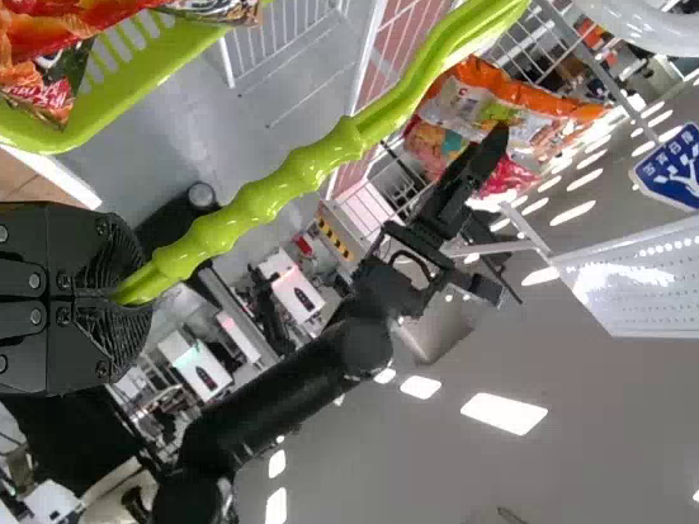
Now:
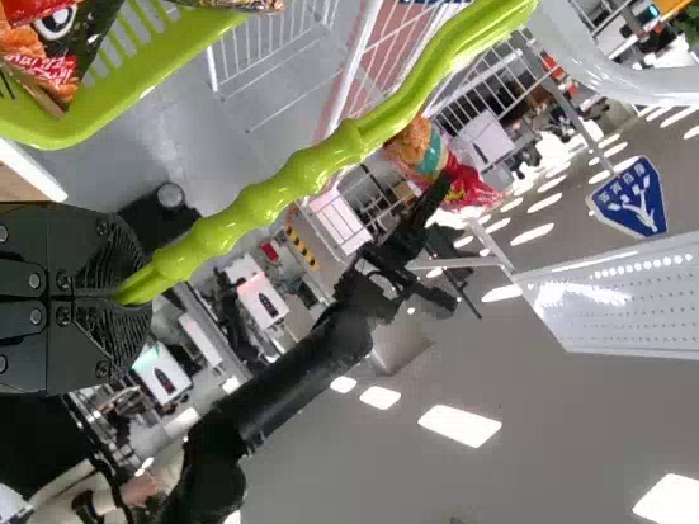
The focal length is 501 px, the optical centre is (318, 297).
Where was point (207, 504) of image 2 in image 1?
moved
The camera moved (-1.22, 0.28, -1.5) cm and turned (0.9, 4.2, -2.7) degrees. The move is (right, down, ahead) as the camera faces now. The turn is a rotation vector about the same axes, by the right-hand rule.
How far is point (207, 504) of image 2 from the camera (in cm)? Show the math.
Match in image 1: it moved, so can't triangulate
Depth by eye ~ 52.1 cm
